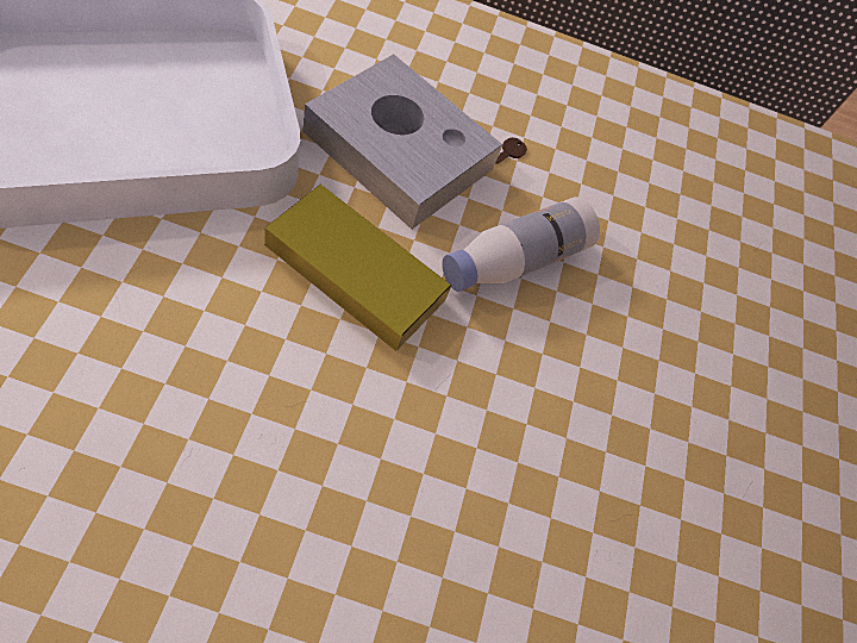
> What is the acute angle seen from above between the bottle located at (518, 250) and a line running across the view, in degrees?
31
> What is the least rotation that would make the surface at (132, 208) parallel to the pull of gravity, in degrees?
0
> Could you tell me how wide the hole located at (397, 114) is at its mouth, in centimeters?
4.6
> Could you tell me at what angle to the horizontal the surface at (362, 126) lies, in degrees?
0
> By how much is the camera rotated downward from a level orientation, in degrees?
58
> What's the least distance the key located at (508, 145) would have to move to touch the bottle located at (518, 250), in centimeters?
7.4
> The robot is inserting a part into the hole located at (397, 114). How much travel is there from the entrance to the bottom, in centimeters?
3.1
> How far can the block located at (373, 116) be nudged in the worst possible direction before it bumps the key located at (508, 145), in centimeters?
0.6
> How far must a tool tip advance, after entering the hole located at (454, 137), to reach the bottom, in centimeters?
0.6
